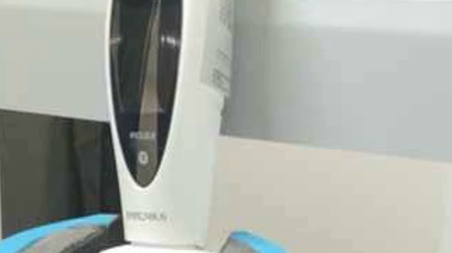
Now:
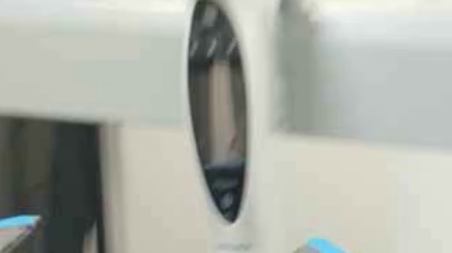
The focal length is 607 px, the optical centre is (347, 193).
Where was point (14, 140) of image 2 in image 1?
hidden
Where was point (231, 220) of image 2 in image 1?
moved
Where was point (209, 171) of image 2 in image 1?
moved
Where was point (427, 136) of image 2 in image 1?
out of view
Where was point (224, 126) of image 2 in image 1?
moved
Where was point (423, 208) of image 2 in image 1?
out of view
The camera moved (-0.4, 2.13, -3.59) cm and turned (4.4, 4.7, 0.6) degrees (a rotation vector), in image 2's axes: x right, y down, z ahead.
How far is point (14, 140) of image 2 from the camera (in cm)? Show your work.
Same point in image 1: hidden, so can't triangulate
Depth ≈ 108.7 cm
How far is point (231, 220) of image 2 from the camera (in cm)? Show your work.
Same point in image 1: it moved, so can't triangulate
Depth ≈ 21.4 cm
